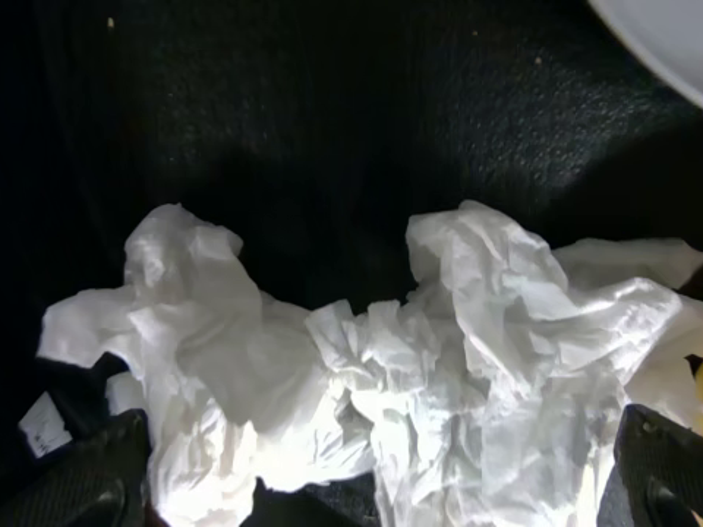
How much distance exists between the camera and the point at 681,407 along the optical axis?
0.311 feet

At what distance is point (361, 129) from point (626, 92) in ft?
0.195

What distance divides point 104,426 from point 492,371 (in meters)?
0.073

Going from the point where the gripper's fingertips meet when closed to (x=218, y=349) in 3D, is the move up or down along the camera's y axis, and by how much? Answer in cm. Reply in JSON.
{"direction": "up", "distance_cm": 1.7}

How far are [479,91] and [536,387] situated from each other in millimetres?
64

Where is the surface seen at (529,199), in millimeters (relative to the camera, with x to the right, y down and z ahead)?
(42, -15, 110)

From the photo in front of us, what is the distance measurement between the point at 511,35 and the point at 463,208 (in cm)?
3.8

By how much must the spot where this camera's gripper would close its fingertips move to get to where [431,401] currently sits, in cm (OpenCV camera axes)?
(1.0, -0.4, 0.6)

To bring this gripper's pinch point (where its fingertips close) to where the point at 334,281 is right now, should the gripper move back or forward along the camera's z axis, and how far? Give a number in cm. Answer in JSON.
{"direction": "forward", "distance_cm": 2.4}

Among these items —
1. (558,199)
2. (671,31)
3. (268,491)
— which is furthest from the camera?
(268,491)

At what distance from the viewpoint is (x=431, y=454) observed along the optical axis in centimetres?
10.5

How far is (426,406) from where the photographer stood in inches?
3.98

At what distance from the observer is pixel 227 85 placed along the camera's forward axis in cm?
10.4

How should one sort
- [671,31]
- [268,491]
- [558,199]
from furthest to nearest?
[268,491] → [558,199] → [671,31]

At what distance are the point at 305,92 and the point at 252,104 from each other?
1.2 cm

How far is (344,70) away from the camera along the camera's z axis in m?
0.102

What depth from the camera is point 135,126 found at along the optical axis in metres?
0.108

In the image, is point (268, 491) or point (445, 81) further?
point (268, 491)

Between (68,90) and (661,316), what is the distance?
12.9 cm

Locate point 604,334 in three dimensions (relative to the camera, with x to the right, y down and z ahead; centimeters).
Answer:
(5.0, 1.4, 9.0)

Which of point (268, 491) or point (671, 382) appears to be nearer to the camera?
point (671, 382)

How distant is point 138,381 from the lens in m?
0.098

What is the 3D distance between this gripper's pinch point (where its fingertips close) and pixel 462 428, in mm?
18

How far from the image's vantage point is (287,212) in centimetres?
11.3

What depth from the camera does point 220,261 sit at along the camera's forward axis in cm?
9.7

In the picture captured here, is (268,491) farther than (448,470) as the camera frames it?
Yes

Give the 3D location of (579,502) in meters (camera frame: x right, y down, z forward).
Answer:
(0.048, 0.050, 0.095)
